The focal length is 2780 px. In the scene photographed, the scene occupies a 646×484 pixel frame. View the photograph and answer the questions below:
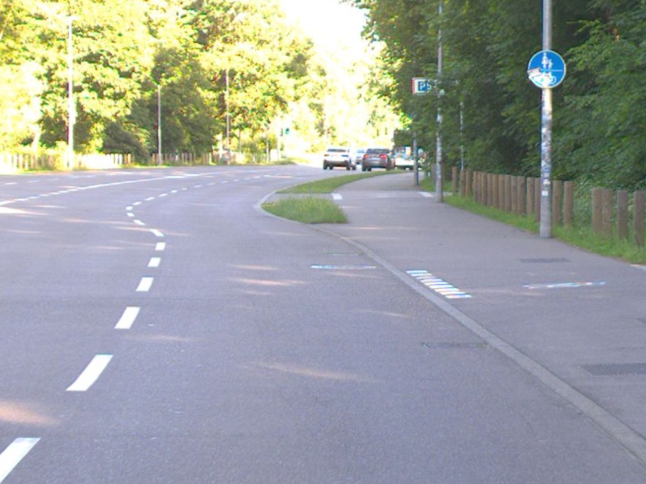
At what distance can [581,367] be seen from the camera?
20013mm

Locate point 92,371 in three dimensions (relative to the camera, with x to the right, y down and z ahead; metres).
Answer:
(-1.59, 0.90, 19.31)

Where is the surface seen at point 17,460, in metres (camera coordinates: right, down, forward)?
(-1.51, 1.07, 13.85)

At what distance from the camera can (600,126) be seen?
54.4 meters

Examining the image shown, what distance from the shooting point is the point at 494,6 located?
60754mm

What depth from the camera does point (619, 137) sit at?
5528 centimetres

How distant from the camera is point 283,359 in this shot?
20742 millimetres

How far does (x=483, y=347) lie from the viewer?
880 inches

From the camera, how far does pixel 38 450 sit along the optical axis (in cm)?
1431

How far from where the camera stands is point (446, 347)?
73.1 feet

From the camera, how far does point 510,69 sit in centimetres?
6941
